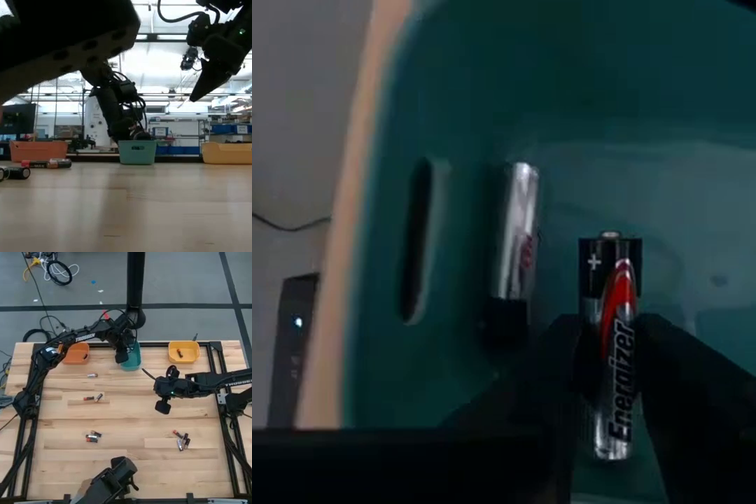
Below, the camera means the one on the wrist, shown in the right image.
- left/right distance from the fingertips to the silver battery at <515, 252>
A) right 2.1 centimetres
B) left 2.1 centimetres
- B
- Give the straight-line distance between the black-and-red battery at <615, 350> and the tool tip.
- 1.4 centimetres.
